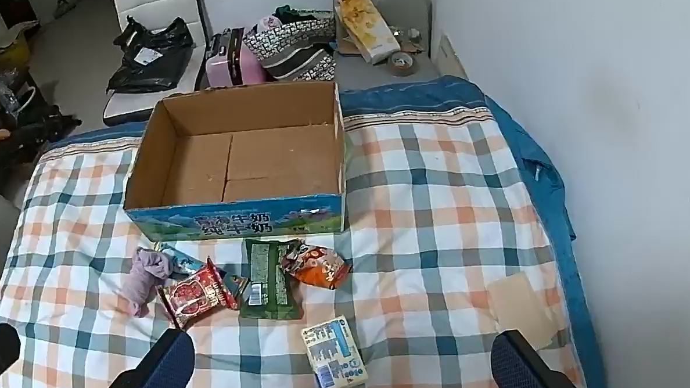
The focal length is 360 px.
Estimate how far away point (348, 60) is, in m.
1.267
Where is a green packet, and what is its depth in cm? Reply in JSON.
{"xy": [269, 280], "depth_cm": 47.4}
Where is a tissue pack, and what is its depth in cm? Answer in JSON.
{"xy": [336, 352], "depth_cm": 44.6}
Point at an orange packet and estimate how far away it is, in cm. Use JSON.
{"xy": [322, 268], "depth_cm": 48.5}
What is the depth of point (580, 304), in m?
0.497
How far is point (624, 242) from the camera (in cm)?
42.3
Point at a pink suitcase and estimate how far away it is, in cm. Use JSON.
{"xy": [229, 65], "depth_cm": 121.5}
